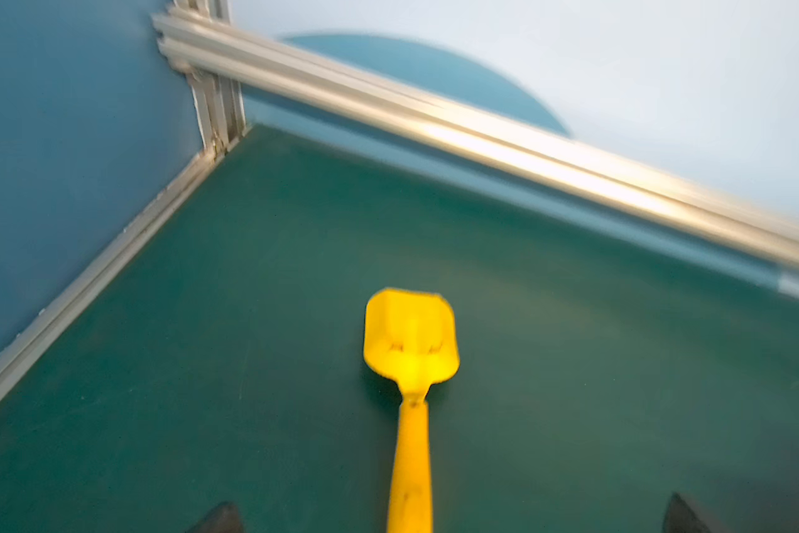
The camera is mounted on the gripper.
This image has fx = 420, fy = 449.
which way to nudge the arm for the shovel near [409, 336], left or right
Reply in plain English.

The shovel near [409, 336] lies to the gripper's left.

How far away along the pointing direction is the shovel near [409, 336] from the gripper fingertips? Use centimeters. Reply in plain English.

The axial distance from the jaws to the shovel near [409, 336] is 17.1 centimeters.

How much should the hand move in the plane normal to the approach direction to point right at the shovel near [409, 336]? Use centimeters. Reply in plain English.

The in-plane displacement from the gripper axis to the shovel near [409, 336] amounts to 2.7 centimeters to the left and 8.6 centimeters down.

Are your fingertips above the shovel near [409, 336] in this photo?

No.

